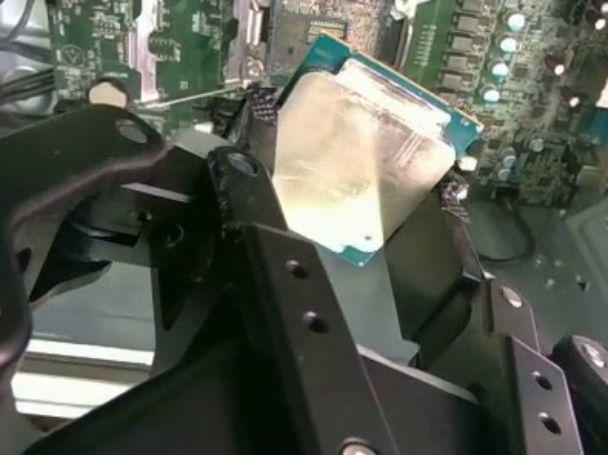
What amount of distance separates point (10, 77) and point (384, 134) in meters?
0.287

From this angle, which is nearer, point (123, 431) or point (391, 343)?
point (123, 431)

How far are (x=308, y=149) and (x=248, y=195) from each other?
4.3cm

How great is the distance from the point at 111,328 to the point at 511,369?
0.191m

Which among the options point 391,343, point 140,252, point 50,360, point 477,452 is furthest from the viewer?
point 391,343

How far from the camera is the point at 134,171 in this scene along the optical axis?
98 mm

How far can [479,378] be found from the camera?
9.9 cm

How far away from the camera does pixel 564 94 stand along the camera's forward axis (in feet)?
1.061

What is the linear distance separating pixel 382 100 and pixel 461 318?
0.050 m

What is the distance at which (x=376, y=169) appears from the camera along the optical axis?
0.146 metres

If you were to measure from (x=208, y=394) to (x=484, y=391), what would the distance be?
46 millimetres

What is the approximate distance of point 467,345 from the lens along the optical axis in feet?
0.362

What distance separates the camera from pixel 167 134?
349 millimetres

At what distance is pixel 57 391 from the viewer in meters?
0.255

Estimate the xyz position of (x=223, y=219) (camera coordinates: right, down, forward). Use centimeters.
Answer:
(-1.3, -0.1, 9.7)

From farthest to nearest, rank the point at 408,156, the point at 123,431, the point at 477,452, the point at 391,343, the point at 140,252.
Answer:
the point at 391,343, the point at 408,156, the point at 140,252, the point at 477,452, the point at 123,431

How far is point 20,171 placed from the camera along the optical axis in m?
0.081

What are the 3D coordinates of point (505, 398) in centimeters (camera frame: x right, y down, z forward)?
(2.9, 2.4, 8.8)

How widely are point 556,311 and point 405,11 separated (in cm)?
16.5

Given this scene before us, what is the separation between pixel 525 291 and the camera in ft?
1.030

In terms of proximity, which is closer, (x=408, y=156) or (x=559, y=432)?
(x=559, y=432)

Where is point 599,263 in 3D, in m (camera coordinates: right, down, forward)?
(0.141, 0.017, 0.291)

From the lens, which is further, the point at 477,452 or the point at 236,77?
the point at 236,77
